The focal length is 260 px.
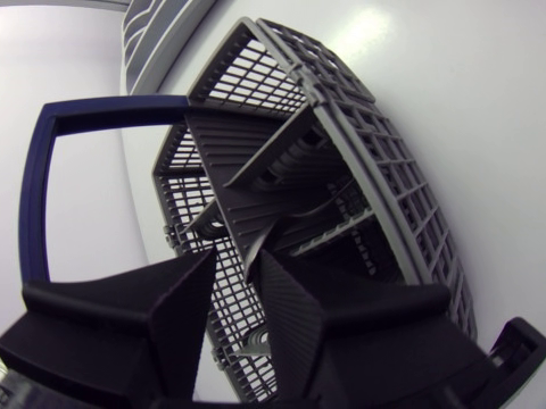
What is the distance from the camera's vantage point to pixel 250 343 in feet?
0.539

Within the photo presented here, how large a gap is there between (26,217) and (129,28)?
58.6 centimetres

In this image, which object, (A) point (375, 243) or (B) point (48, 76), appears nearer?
(A) point (375, 243)

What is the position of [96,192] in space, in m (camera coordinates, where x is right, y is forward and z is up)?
(-0.456, 0.555, 0.024)

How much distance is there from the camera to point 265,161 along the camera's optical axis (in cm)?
12.9

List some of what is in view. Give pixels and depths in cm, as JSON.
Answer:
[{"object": "basket", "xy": [383, 193], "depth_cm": 8.0}]

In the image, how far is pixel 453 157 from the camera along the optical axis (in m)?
0.148

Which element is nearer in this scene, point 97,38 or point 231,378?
point 231,378

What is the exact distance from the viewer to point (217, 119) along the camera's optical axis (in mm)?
158

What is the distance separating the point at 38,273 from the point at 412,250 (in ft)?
0.418

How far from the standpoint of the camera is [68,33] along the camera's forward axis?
59.0 cm

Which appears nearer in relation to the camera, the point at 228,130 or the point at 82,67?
the point at 228,130

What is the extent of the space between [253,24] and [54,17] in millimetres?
1185

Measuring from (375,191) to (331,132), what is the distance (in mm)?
25

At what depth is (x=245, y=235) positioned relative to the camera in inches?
5.13

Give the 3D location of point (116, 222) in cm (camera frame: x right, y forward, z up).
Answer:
(-39.7, 57.3, -5.2)

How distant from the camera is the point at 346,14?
17.6 cm

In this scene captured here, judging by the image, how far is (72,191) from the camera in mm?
508
